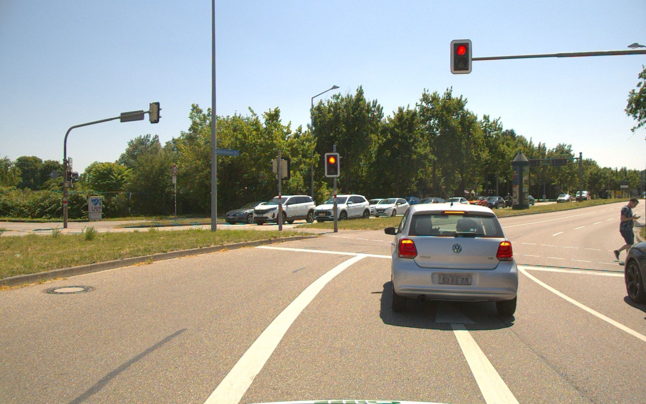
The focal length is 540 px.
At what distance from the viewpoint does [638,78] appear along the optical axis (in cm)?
3409

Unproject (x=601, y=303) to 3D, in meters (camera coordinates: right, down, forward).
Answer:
(4.11, 1.51, 8.18)

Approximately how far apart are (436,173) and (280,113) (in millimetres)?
35288

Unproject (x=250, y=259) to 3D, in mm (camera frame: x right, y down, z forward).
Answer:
(-1933, 1448, 13507)

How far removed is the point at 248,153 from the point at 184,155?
4950 mm

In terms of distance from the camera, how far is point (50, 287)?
30.4ft

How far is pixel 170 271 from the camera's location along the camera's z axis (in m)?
11.3

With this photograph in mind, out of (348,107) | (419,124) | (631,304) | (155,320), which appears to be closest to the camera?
(155,320)

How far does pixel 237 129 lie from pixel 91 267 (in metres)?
33.7

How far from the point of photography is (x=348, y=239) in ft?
64.2

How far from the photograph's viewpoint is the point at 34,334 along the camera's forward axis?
6.17 metres

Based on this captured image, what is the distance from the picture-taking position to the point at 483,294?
22.5 ft

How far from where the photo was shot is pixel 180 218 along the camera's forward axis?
4022 cm

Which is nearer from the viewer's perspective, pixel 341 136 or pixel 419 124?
pixel 341 136

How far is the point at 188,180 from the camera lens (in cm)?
4742

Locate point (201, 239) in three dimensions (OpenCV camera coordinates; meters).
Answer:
(-3.69, 1.14, 15.78)

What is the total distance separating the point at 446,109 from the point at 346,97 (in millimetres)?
19493

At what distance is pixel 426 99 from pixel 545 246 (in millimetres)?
48980

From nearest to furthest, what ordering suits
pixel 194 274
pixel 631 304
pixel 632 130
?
pixel 631 304, pixel 194 274, pixel 632 130

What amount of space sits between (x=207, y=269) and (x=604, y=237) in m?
17.9

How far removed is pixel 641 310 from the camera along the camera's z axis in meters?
7.67

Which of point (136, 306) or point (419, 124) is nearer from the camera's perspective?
point (136, 306)

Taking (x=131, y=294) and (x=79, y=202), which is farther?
(x=79, y=202)
